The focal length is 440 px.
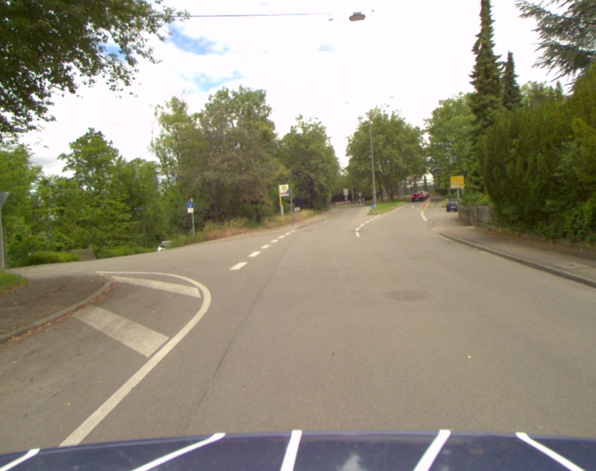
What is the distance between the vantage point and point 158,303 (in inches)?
324

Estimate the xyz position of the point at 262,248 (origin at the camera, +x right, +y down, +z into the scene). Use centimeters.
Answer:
(-149, 52, 1809)

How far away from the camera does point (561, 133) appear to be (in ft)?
38.8

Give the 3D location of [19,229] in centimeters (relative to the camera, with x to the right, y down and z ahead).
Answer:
(-2043, -50, 3205)

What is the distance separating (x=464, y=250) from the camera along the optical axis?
1676 centimetres

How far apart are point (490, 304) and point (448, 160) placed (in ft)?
234

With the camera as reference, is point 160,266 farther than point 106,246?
No

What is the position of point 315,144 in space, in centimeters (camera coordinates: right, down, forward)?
(214, -1135, 5366)

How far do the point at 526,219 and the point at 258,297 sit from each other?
975cm

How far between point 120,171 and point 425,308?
194 feet

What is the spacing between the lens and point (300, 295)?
972 cm

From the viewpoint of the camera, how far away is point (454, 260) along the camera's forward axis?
15093mm

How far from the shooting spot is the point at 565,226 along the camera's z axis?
12.1 metres

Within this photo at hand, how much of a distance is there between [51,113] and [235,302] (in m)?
5.31

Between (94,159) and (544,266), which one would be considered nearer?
(544,266)

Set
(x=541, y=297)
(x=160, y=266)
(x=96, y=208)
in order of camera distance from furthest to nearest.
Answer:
(x=96, y=208)
(x=160, y=266)
(x=541, y=297)

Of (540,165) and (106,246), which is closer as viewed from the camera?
(540,165)

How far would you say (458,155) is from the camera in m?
75.8

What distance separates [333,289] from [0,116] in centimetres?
758

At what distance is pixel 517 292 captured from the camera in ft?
31.1

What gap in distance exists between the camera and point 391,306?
8316mm

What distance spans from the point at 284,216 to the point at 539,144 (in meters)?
25.8

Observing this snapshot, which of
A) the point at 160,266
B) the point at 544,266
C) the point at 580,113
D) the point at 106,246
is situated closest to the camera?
the point at 580,113
